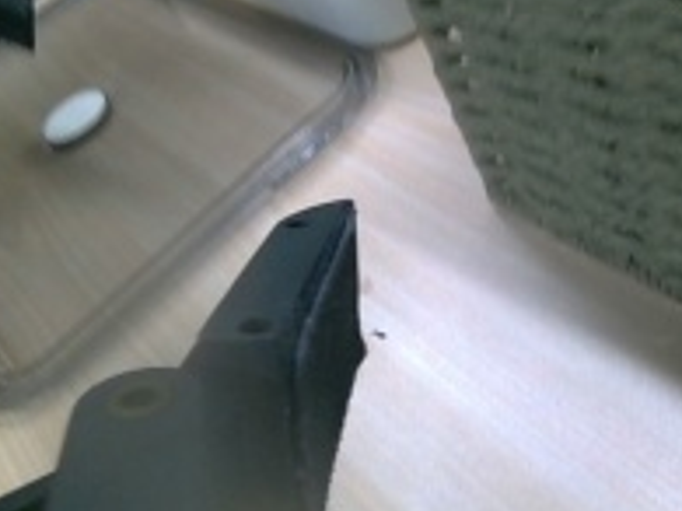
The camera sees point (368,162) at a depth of 11.8in.
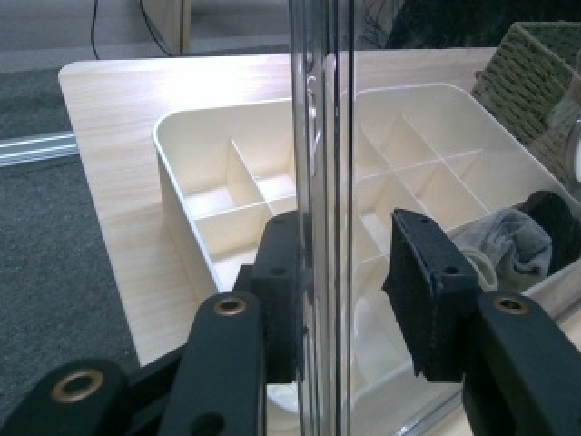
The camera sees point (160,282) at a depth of 10.5in.
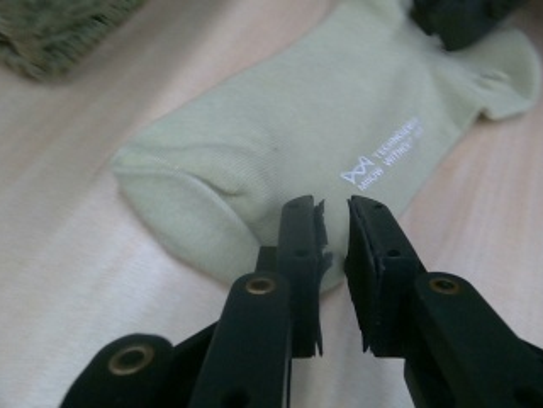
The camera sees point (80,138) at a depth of 4.5in.
